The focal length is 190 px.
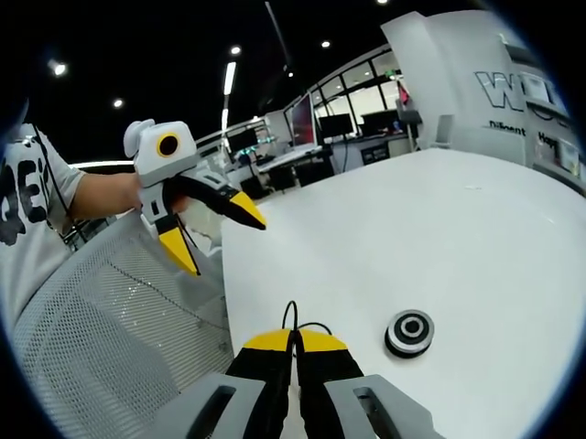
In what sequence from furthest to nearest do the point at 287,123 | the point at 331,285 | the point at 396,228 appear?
the point at 287,123 → the point at 396,228 → the point at 331,285

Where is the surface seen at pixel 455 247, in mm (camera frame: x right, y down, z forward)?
(222, 20, 199)

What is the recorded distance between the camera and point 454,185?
0.361 m

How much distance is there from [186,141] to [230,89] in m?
3.678

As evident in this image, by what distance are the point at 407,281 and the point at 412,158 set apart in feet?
2.425

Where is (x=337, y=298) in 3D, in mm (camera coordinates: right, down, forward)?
(47, 73, 203)

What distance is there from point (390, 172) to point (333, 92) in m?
4.508

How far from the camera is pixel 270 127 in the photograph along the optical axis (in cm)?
463.2

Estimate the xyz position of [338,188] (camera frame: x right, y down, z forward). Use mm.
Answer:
(128, -129, 548)

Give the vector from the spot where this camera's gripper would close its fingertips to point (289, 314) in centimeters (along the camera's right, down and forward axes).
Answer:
(-0.9, 2.9, 7.7)

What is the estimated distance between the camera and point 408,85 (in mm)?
1609

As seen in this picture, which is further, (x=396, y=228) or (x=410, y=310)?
(x=396, y=228)

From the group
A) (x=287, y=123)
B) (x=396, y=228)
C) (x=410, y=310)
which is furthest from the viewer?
(x=287, y=123)

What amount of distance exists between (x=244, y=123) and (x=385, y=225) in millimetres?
5518

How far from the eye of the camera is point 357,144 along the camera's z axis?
6.193 feet

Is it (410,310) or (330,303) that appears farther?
(330,303)

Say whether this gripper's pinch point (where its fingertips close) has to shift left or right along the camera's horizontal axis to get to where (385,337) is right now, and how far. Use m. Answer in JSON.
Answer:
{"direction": "right", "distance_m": 0.074}

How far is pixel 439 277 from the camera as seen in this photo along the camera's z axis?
0.173 meters

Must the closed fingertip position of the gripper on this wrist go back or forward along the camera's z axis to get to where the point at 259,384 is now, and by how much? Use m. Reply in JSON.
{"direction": "back", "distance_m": 0.077}

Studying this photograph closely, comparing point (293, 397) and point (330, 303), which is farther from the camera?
point (330, 303)

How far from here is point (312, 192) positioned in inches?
22.77

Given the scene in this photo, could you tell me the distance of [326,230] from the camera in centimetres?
34.6

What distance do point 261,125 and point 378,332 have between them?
5391 mm

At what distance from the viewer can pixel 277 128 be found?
467.3 cm

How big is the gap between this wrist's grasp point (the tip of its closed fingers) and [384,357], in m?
0.083

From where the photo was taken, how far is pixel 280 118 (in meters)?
4.615

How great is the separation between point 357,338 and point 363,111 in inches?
173.05
